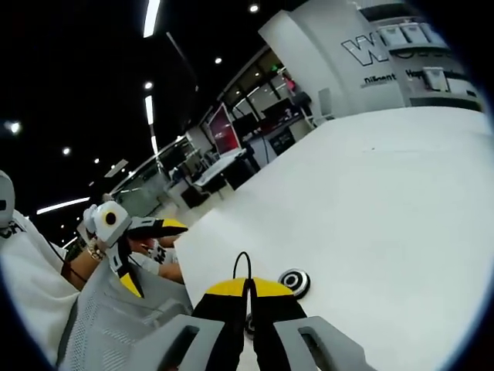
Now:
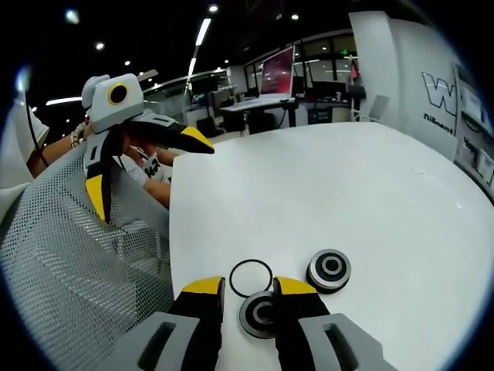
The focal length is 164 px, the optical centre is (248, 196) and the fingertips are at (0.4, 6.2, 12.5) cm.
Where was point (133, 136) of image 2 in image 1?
[134, 238]
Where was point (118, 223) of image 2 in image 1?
[154, 306]
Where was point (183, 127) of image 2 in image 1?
[161, 221]
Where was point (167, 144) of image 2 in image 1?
[158, 236]
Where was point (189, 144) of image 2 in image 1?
[173, 231]
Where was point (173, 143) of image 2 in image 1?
[162, 234]
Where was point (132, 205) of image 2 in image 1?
[157, 290]
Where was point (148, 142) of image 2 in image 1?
[146, 239]
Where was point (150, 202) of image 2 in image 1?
[168, 284]
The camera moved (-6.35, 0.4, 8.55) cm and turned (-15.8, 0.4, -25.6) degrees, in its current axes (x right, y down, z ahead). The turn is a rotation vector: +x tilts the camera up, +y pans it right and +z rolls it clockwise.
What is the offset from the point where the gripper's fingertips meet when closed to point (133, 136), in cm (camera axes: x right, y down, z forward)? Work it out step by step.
In image 1: (134, 238)
Lens distortion: too large to triangulate
Depth ≈ 17.2 cm
Right of the camera ≈ -15.7 cm
Down from the camera ≈ -8.2 cm
Offset = (right, down, depth) − fingertips = (-15.7, -8.2, 17.2) − (0.4, 6.2, 12.5) = (-16.1, -14.4, 4.7) cm
Between the fingers? no
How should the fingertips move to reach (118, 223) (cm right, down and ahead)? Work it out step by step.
In image 1: (154, 306)
Lens distortion: too large to triangulate
Depth ≈ 15.6 cm
Right of the camera ≈ -16.5 cm
Down from the camera ≈ 3.5 cm
Offset = (right, down, depth) − fingertips = (-16.5, 3.5, 15.6) − (0.4, 6.2, 12.5) = (-16.9, -2.7, 3.1) cm
Between the fingers? no
